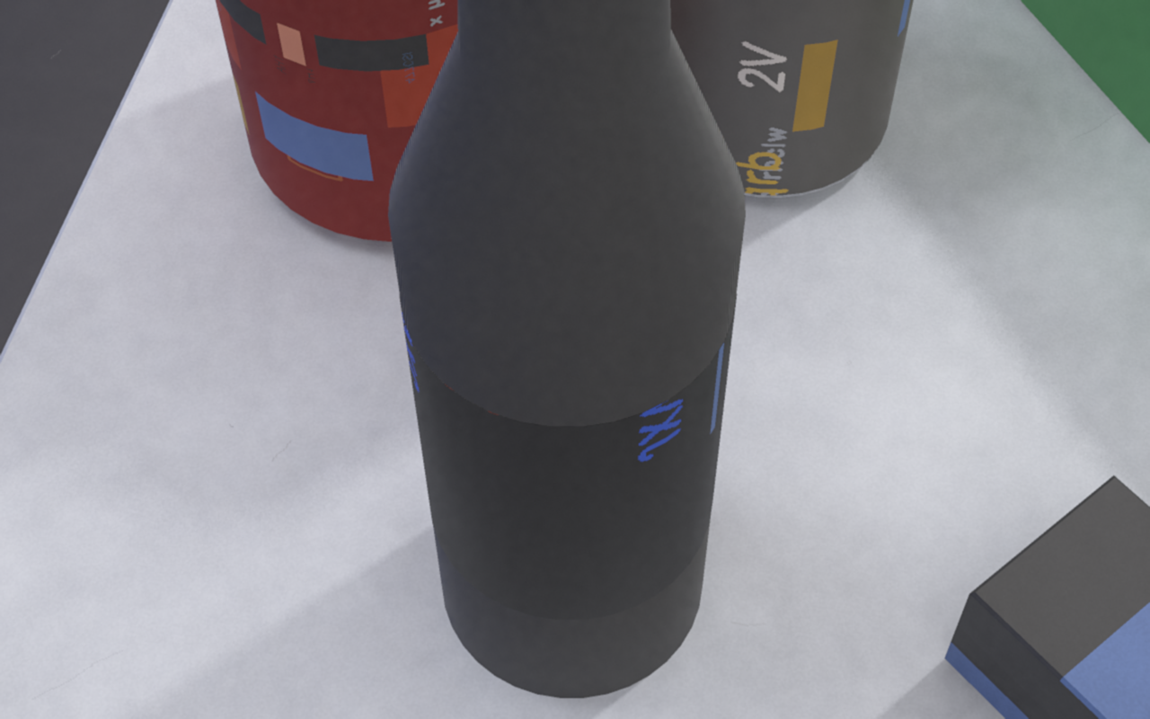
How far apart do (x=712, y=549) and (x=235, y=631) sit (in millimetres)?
111

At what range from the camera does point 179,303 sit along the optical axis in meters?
0.469

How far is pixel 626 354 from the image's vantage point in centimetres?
29.8

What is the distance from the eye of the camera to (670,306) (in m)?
0.295

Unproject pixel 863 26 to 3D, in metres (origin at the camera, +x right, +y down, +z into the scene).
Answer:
(0.068, -0.078, 0.435)

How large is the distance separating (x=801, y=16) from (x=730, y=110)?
0.038 metres

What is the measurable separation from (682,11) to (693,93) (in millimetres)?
161

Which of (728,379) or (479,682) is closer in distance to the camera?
(479,682)

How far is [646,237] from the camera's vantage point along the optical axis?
0.936 feet

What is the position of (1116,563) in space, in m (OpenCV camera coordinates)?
(0.114, 0.043, 0.389)

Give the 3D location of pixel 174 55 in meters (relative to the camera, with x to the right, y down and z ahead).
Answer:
(-0.112, -0.085, 0.516)

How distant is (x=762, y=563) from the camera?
1.402ft

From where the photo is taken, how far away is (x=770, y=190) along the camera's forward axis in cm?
47.9

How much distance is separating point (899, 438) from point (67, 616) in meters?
0.199

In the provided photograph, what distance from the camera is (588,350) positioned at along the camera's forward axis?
29.4 centimetres

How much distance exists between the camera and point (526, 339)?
0.294 meters

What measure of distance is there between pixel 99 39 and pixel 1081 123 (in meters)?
0.991

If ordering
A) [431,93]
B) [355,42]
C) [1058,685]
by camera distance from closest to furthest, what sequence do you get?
[431,93] < [1058,685] < [355,42]

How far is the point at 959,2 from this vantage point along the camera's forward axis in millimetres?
525

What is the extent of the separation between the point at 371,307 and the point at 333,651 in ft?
0.309

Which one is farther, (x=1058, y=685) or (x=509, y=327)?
(x=1058, y=685)

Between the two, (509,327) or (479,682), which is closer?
(509,327)

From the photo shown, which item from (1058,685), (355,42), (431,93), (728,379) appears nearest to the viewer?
(431,93)
